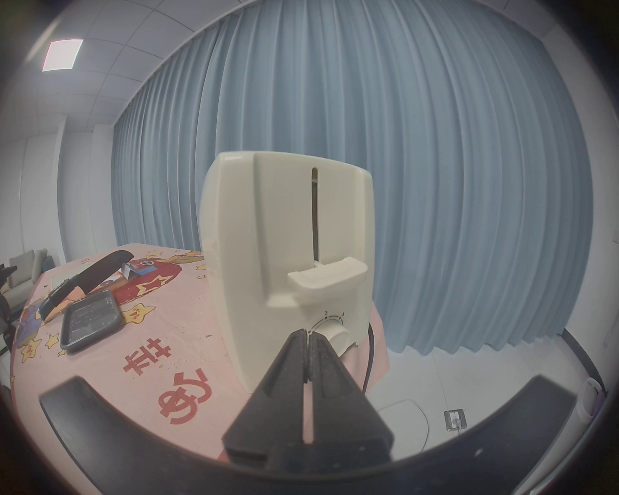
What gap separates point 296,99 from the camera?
2.433ft

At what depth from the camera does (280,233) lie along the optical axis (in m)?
0.09

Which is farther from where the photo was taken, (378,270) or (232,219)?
(378,270)

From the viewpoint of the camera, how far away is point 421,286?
77.0 cm

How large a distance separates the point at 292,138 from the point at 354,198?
34.83 inches

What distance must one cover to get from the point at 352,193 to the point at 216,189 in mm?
88

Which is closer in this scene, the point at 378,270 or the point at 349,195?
the point at 349,195

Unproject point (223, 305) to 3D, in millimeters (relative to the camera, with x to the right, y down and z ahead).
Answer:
(-46, 32, 82)

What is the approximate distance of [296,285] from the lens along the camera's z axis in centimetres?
8.6

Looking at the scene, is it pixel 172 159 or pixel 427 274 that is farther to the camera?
pixel 172 159

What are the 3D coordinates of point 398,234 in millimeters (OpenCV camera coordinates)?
(452, -62, 782)

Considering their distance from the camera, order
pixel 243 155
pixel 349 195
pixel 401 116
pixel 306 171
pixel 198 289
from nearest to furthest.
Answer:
1. pixel 243 155
2. pixel 306 171
3. pixel 349 195
4. pixel 198 289
5. pixel 401 116

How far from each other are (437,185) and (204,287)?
0.94 meters

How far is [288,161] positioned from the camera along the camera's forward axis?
0.280 ft

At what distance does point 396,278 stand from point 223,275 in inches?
37.15

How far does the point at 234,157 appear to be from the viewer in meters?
0.07

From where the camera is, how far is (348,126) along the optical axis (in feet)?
2.23

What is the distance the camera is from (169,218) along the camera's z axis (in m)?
1.25

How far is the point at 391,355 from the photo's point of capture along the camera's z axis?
2.938 feet

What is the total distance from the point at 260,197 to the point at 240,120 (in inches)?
44.18

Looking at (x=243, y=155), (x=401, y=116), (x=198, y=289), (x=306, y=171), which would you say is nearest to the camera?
(x=243, y=155)

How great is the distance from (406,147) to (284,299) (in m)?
0.89

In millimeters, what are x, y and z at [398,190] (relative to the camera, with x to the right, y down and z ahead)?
(424, -269, 717)
